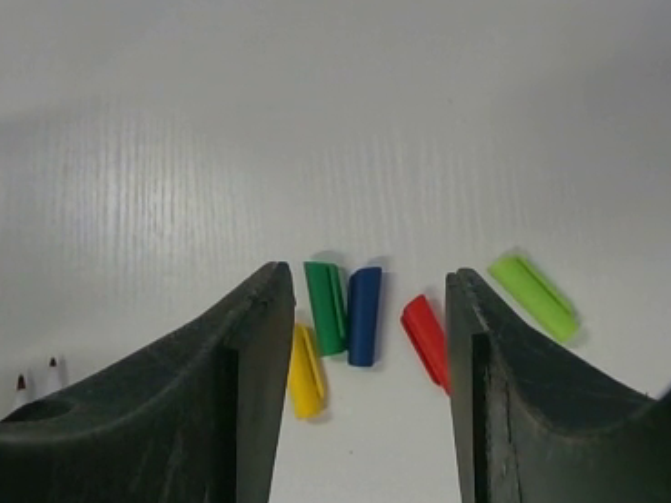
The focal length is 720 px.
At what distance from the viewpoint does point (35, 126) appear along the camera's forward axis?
371mm

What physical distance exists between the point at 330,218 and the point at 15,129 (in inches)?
6.94

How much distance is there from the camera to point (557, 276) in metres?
0.289

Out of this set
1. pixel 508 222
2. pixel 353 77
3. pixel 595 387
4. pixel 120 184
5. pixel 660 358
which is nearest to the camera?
pixel 595 387

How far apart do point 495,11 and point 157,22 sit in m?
0.169

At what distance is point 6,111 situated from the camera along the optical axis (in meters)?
0.377

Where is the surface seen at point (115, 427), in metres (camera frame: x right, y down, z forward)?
(-0.019, 0.015, 0.065)

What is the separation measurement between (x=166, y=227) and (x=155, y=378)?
264 mm

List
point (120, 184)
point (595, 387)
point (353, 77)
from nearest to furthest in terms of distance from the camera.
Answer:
point (595, 387)
point (353, 77)
point (120, 184)

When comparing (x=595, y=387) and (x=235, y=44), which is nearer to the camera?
(x=595, y=387)

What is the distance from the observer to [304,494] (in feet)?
1.013

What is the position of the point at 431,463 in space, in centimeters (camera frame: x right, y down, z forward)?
(4.0, 8.6, 29.5)

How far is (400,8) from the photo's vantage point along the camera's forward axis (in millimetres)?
323

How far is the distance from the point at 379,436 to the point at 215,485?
217 millimetres

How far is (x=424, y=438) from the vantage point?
0.976ft

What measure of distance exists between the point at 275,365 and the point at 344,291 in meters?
0.186

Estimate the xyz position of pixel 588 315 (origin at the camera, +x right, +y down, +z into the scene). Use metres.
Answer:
(0.102, 0.026, 0.284)

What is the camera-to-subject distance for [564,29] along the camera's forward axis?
300 mm

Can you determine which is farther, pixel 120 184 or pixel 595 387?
pixel 120 184

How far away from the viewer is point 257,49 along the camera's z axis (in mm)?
341

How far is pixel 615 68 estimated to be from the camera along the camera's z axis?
29.2 centimetres

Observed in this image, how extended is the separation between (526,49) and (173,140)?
0.171 m
